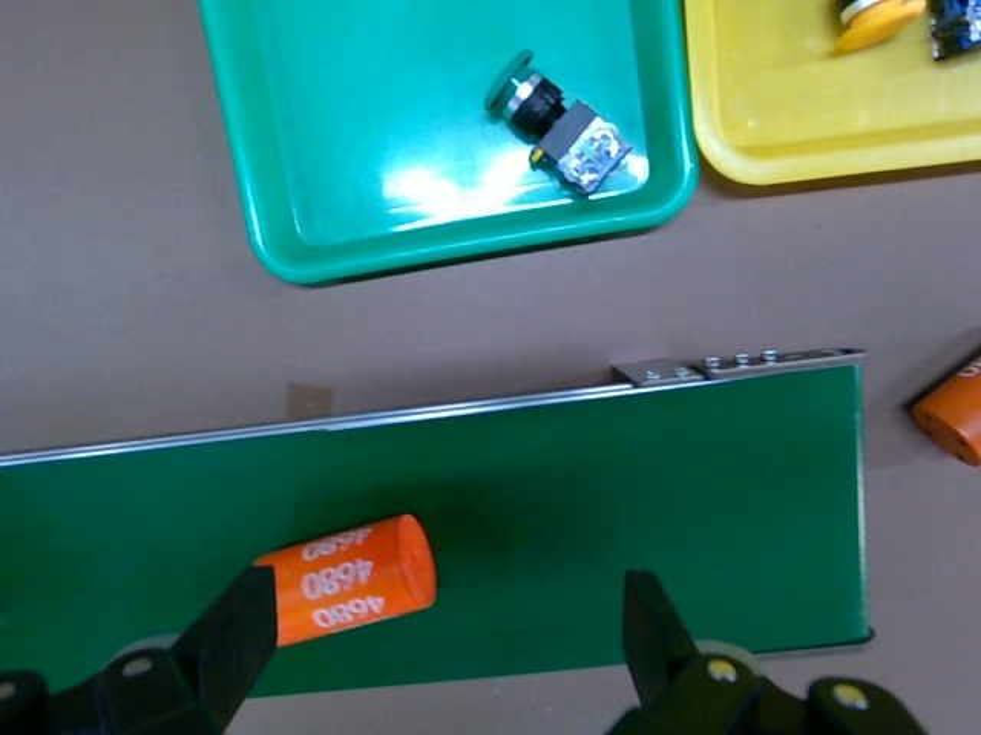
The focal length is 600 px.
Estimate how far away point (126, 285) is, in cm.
36.7
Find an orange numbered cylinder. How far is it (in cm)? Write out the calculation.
Position in the image: (345, 581)
Edge pixels: (336, 533), (361, 624)
Span in the image = sqrt((361 - 336)^2 + (624 - 533)^2) = 94 px
True span: about 4.5 cm
Depth = focal length * true span / span in the image = 600 * 4.5 / 94 = 28.7 cm
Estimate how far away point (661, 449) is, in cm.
29.8
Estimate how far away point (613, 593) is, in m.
0.31
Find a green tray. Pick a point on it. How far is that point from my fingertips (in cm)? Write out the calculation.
Where the fingertips would meet: pixel (455, 585), depth: about 16.4 cm
Green tray: pixel (376, 167), depth: about 34.8 cm
Forward = object depth - fingertip depth = 34.8 - 16.4 = 18.4 cm
Right of the fingertips: about -5.9 cm
Down from the fingertips: about -17.9 cm
Total distance = sqrt(forward^2 + right^2 + down^2) = sqrt(18.4^2 + (-5.9)^2 + (-17.9)^2) = 26.3 cm
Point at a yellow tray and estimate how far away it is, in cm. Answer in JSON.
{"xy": [791, 107], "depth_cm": 33.4}
